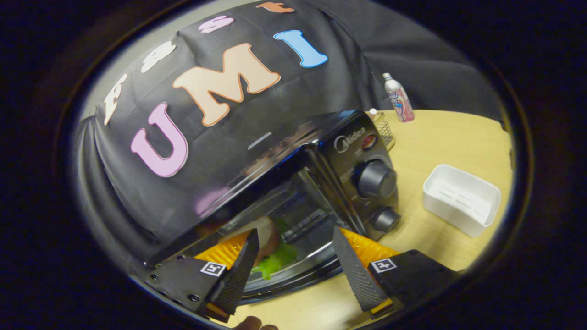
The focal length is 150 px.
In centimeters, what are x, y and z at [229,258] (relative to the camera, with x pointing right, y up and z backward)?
(-4.6, -6.8, -7.8)

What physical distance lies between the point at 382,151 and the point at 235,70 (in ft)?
2.059

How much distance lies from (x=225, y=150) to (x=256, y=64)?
43.1cm

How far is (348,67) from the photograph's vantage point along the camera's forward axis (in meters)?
0.567

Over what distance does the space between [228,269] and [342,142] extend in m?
0.117

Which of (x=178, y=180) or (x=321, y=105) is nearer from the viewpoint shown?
(x=178, y=180)

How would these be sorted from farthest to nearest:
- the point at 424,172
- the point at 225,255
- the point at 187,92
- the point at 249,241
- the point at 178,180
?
the point at 178,180, the point at 187,92, the point at 424,172, the point at 249,241, the point at 225,255

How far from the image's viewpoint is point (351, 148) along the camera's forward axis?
9.5cm

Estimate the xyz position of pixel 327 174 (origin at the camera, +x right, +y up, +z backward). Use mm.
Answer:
(20, -3, -95)

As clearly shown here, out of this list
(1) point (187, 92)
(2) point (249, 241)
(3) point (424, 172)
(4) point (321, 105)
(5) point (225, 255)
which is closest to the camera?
(5) point (225, 255)

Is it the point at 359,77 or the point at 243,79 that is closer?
the point at 243,79

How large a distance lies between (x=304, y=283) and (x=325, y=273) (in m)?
0.032

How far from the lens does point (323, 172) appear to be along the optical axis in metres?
0.094

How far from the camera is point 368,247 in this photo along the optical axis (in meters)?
0.090

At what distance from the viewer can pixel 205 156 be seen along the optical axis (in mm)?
497

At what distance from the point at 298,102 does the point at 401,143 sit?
0.438 metres

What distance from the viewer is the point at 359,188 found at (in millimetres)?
108

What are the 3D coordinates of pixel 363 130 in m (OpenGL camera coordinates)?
(0.047, 0.033, -0.096)

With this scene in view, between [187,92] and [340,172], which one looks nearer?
[340,172]

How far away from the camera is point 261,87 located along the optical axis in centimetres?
49.7

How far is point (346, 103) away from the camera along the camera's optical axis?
63.3 centimetres

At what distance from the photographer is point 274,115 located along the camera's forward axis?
55.0 cm

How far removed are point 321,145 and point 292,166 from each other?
0.022 metres
